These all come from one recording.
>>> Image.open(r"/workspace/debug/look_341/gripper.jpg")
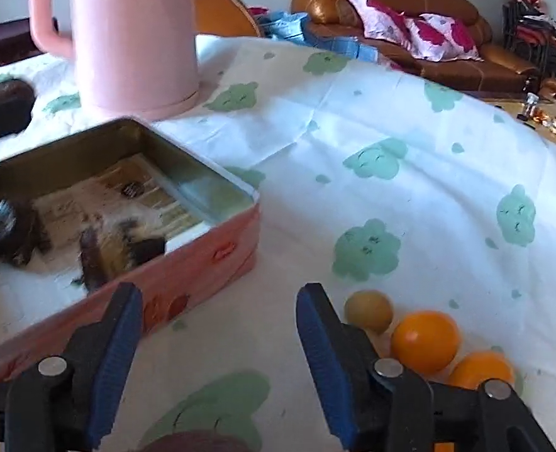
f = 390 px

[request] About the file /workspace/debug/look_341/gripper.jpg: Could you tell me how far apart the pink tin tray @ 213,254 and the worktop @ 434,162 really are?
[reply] I'd say 0.243 meters.
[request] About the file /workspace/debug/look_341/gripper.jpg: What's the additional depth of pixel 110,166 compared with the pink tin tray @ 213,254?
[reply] That's about 0.098 meters.
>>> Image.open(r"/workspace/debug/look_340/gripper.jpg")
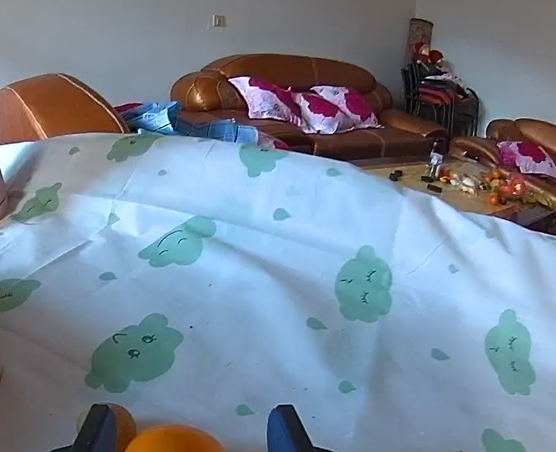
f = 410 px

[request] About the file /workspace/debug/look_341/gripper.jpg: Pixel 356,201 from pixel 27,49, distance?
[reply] It's about 1.924 meters.
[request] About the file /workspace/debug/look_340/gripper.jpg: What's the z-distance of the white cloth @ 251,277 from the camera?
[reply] The depth is 0.276 meters.
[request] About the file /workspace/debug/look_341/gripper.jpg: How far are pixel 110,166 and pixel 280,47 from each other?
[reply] Around 0.256 meters, point to point.
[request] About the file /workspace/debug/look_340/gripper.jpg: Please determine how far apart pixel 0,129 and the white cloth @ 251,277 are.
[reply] They're about 1.627 meters apart.
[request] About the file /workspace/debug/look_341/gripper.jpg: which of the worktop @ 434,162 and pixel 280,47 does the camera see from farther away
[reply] Pixel 280,47 is deeper.
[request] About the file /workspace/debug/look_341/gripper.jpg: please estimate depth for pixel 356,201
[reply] Close to 0.301 meters.
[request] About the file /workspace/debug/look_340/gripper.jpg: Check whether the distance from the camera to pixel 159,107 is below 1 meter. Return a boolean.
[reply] false
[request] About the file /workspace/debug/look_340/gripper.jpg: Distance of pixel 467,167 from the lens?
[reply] Roughly 2.024 meters.
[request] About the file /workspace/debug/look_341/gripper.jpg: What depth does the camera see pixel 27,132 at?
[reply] Looks like 0.325 meters.
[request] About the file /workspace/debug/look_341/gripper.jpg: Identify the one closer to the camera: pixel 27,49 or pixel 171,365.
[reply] Pixel 171,365 sits closer.
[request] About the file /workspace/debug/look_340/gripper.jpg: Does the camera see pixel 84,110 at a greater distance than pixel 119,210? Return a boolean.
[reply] true
